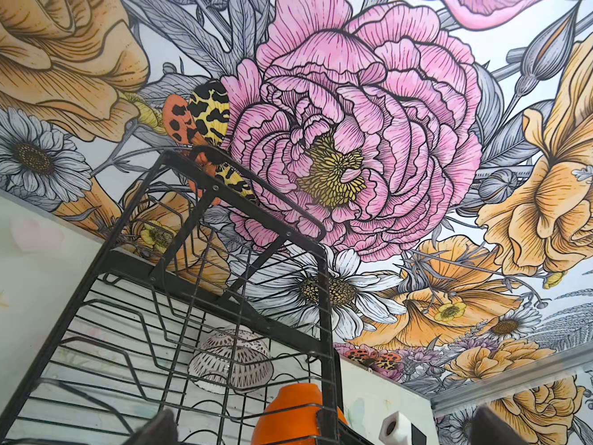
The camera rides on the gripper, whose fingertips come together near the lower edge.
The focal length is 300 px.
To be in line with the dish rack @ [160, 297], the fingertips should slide twenty-five centimetres to the left.
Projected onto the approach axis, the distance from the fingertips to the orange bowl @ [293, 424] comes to fifteen centimetres.
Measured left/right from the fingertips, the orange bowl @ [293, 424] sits three centimetres to the left.
